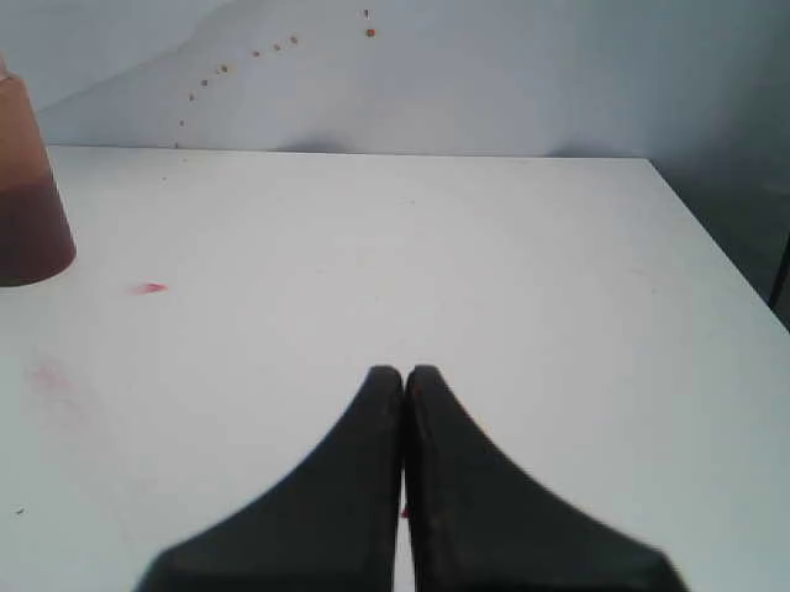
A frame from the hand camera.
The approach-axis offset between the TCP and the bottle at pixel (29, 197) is 12.5 in.
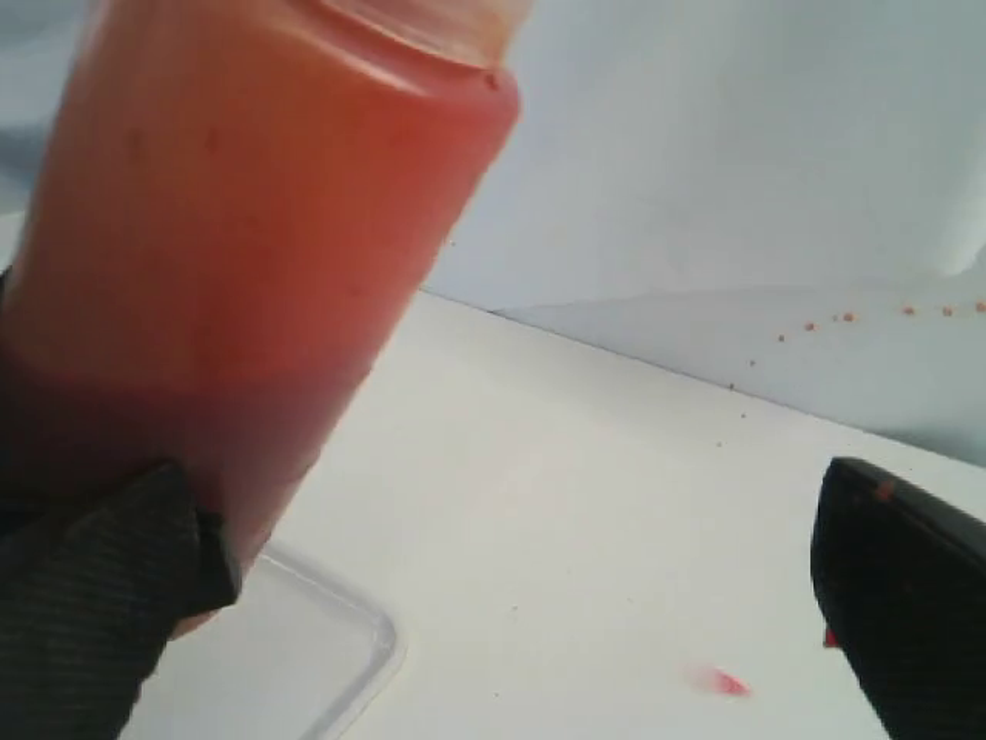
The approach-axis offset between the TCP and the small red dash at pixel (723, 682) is 8.4 in.
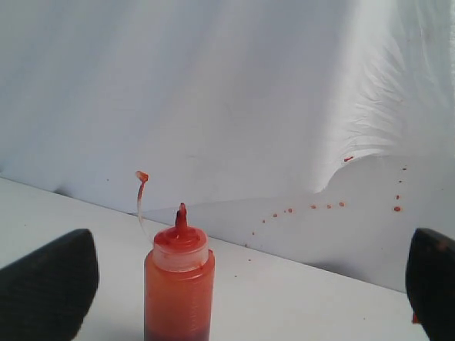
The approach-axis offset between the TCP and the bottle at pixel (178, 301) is 7.8 in.
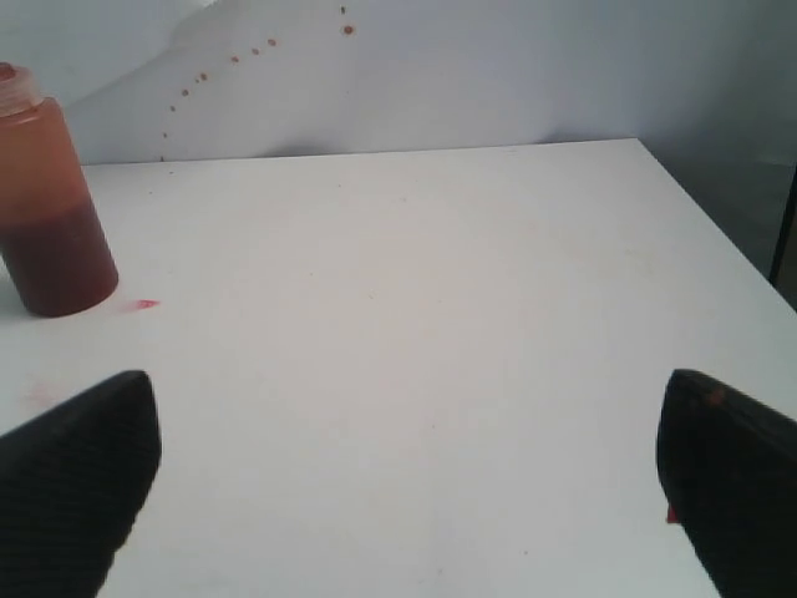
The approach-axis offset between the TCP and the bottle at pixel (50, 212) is 12.5 in.
